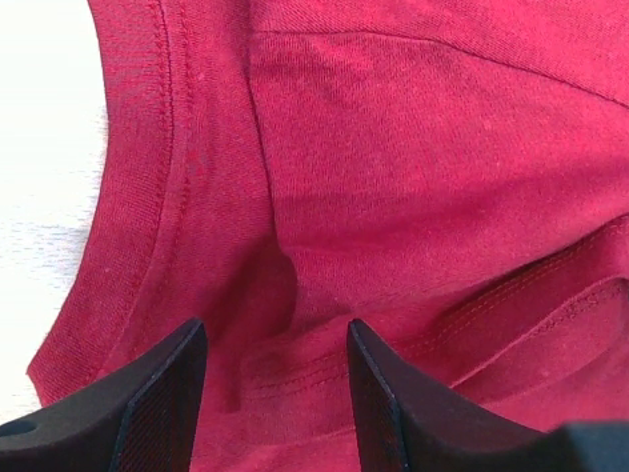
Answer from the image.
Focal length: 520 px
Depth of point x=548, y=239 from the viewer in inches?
7.4 inches
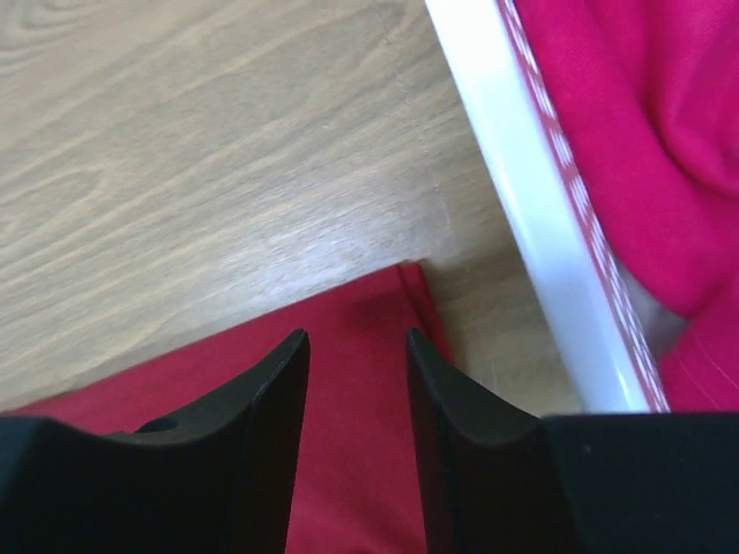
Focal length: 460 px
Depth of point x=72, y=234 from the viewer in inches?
8.4 inches
